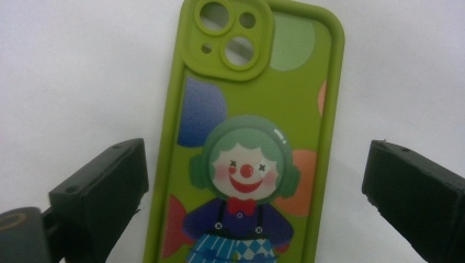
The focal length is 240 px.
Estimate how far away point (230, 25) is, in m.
0.103
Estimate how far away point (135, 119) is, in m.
0.114
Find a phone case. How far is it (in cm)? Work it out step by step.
Position in the image: (250, 110)
Edges: (163, 124), (329, 147)
Size in pixels = sqrt((329 - 163)^2 + (147 - 124)^2) = 168 px
Real size: about 7.5 cm
Depth = focal length * real size / size in pixels = 240 * 7.5 / 168 = 10.7 cm
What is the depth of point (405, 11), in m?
0.126
